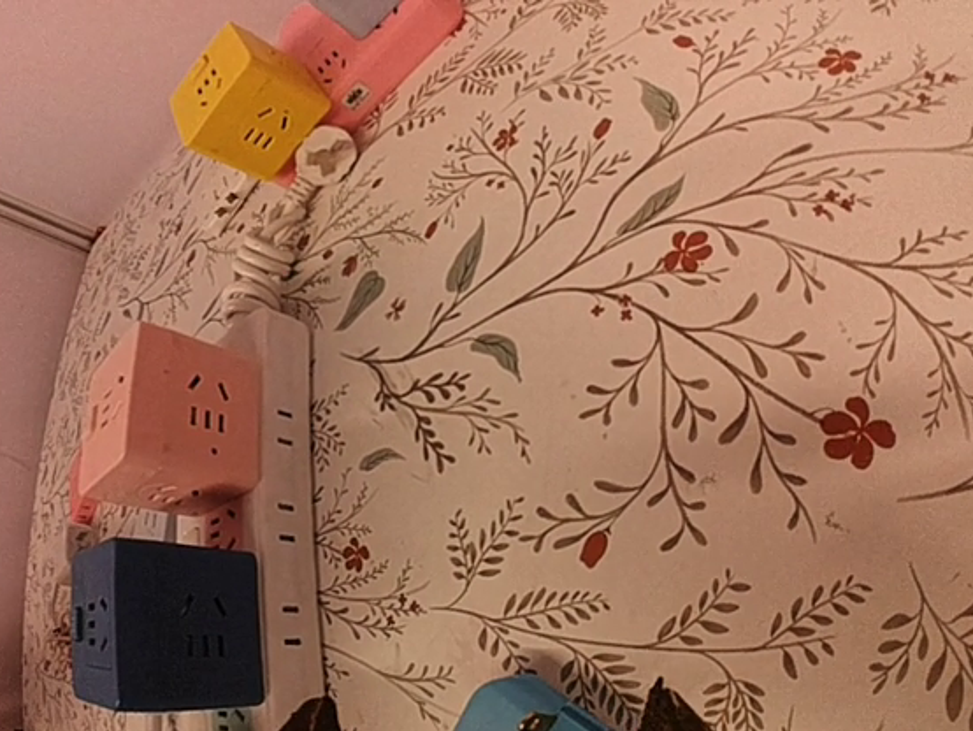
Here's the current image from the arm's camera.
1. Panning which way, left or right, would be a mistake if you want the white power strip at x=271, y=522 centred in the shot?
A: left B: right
B: right
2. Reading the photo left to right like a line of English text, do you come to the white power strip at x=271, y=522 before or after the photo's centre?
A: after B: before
B: before
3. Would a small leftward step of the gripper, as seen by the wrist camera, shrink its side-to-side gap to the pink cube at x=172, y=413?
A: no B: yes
B: yes
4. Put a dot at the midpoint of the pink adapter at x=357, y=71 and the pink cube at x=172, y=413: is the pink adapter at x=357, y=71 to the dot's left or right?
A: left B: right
B: right
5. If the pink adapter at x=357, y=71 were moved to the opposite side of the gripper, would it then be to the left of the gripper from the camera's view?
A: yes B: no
B: no
